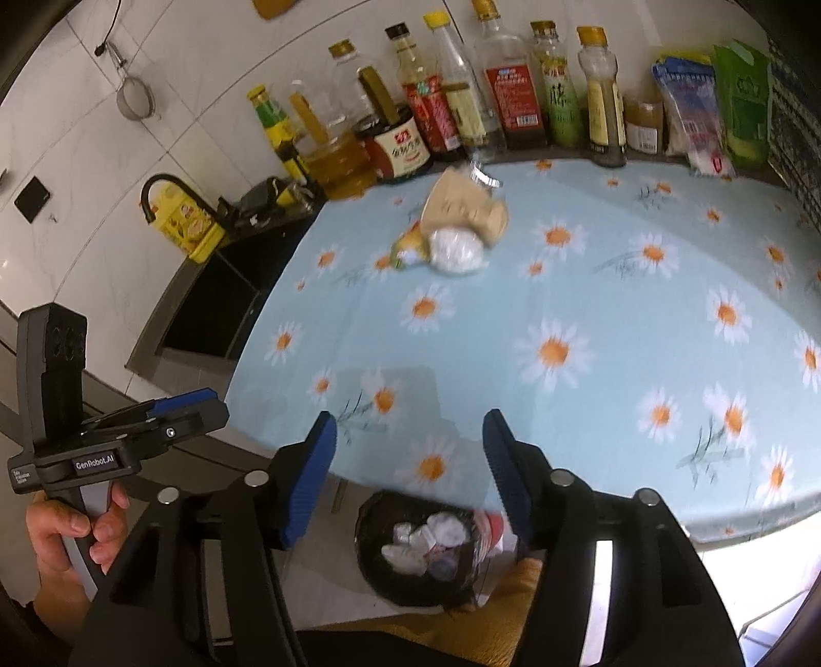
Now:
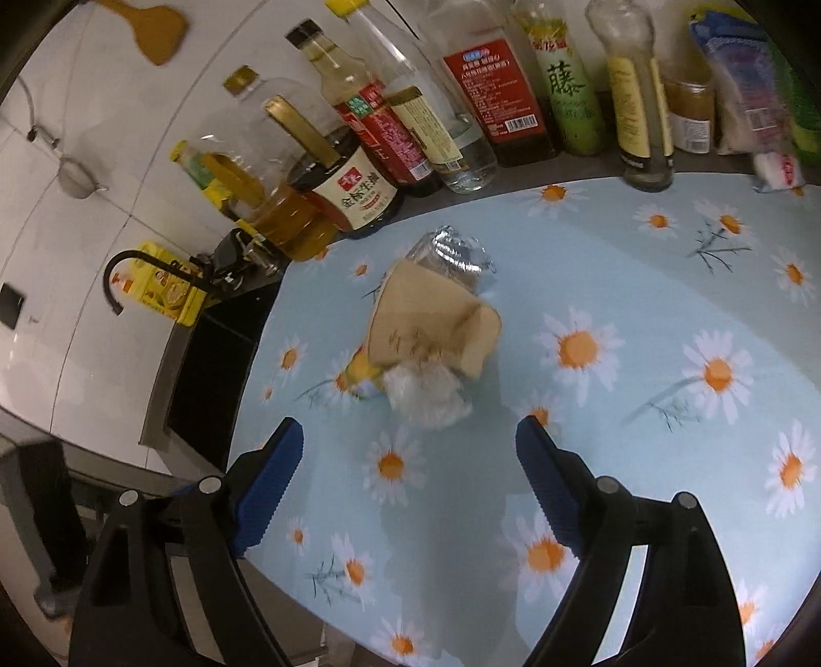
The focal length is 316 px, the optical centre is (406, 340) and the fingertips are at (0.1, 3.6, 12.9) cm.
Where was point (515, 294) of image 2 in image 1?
[517, 210]
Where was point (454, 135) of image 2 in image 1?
[483, 119]
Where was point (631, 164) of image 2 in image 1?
[596, 150]
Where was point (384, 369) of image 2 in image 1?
[434, 230]
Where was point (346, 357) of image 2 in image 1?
[384, 250]
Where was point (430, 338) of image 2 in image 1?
[470, 206]
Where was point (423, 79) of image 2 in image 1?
[470, 80]
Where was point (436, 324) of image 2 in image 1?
[474, 200]
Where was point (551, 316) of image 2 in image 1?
[541, 221]
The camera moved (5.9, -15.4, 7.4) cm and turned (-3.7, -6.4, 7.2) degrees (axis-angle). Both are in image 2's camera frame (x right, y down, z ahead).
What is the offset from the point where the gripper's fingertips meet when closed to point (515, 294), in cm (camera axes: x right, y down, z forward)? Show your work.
Match in image 1: (517, 210)
Lens distortion: too large to triangulate
Depth ~ 23.3 cm
Right of the camera ~ 8.5 cm
Down from the camera ~ -3.5 cm
From the fingertips = (right, down, depth) - fingertips = (8.5, -3.5, 23.3) - (0.1, 3.6, 12.9) = (8.4, -7.1, 10.4) cm
Between the fingers? no
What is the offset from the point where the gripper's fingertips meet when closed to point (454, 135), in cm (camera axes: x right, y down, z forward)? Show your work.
Match in image 1: (483, 119)
Lens distortion: too large to triangulate
Depth ~ 24.6 cm
Right of the camera ~ 4.4 cm
Down from the camera ~ -19.0 cm
From the fingertips = (right, down, depth) - fingertips = (4.4, -19.0, 24.6) - (0.1, 3.6, 12.9) = (4.3, -22.6, 11.7) cm
Between the fingers? no
